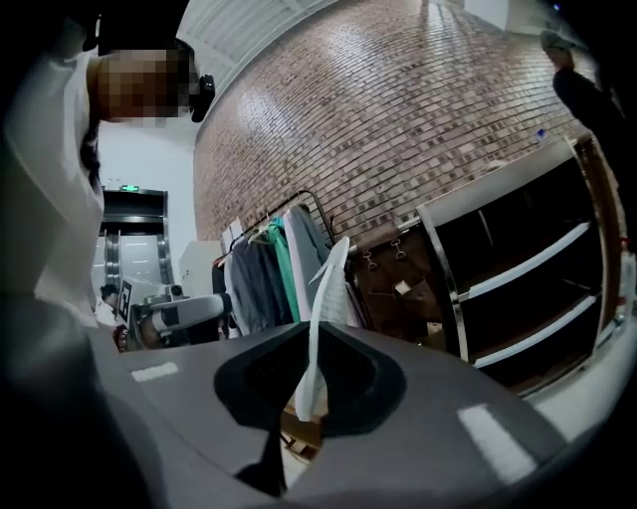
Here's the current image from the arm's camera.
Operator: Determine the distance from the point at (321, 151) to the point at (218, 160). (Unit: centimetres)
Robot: about 186.4 cm
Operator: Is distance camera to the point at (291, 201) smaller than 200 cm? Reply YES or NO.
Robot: YES
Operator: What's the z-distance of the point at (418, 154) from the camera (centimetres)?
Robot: about 72.3 cm
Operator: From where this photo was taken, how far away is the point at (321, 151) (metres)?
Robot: about 1.036 m
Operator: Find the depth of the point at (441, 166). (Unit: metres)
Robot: about 0.667 m
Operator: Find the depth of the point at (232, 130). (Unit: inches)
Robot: about 65.9 in
